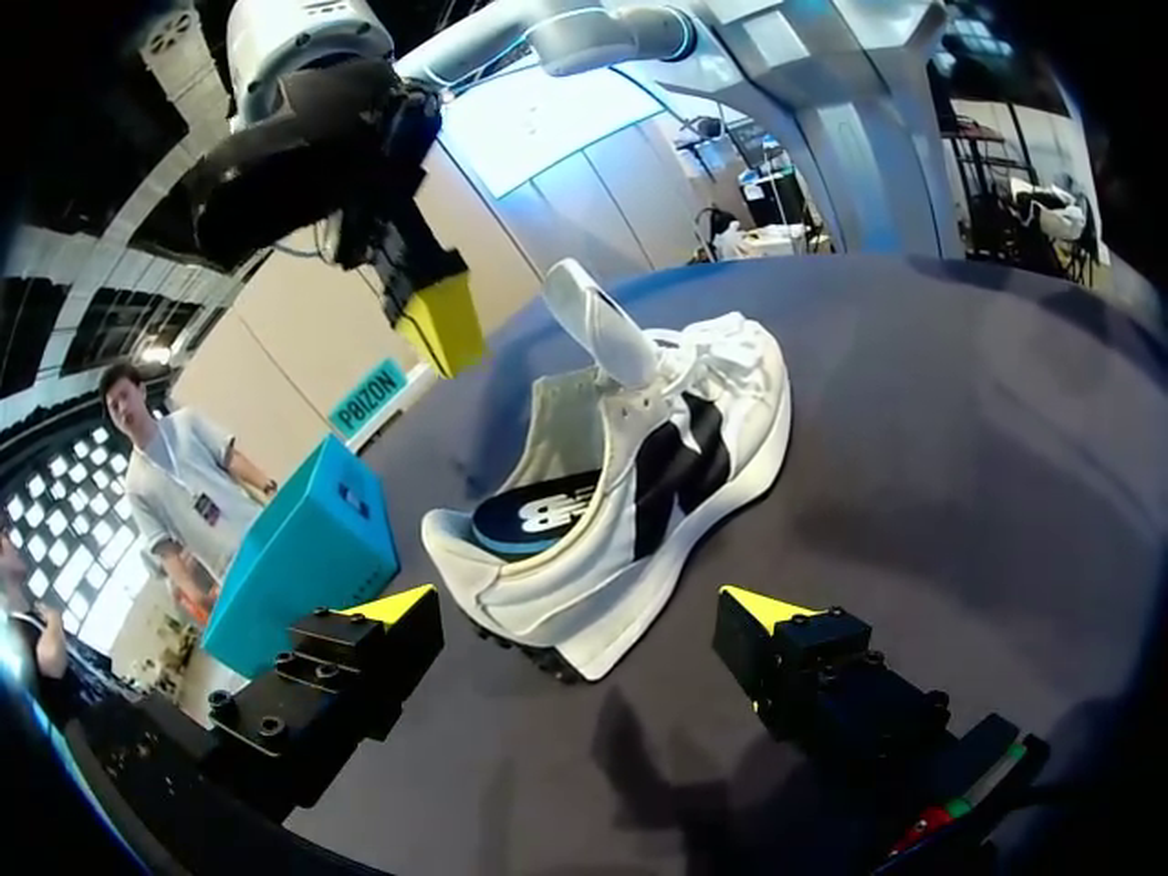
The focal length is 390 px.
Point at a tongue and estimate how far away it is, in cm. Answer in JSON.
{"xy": [581, 309], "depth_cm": 16.2}
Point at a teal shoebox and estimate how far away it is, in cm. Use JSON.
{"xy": [318, 548], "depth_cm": 33.8}
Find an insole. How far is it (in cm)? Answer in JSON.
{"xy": [521, 521], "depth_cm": 19.3}
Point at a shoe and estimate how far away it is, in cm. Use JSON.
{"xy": [659, 438], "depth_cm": 19.4}
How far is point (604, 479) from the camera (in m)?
0.17
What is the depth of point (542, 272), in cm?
218.8
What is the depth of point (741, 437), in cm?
21.5
